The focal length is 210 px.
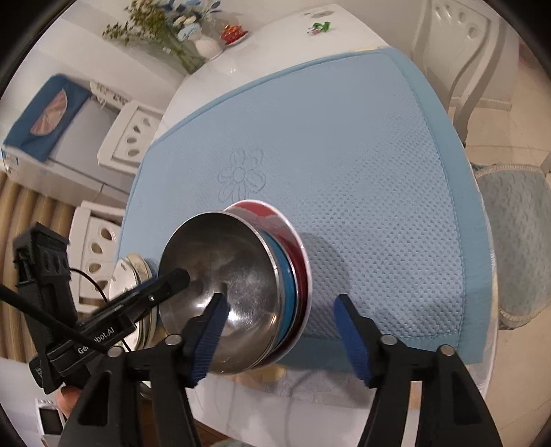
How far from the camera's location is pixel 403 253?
0.548 ft

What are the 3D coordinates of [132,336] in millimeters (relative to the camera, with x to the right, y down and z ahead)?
(-253, 161, 280)

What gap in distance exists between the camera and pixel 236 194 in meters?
0.28

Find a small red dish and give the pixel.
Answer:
(234, 33)

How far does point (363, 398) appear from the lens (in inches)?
5.99

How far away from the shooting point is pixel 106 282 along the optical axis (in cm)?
50.5

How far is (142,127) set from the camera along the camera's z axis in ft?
2.06

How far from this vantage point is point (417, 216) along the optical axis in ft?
0.55

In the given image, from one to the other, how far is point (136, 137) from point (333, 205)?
2.684ft

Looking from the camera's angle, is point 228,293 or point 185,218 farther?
point 185,218

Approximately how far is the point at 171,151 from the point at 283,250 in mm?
457

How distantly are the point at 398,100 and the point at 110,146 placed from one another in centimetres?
84.4

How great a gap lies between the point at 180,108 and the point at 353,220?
2.180 feet

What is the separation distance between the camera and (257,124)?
303 millimetres

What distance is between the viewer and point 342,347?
174 millimetres

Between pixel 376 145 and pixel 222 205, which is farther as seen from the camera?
pixel 222 205

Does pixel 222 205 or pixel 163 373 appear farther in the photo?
pixel 222 205

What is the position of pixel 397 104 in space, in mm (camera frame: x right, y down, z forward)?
(154, -179, 194)
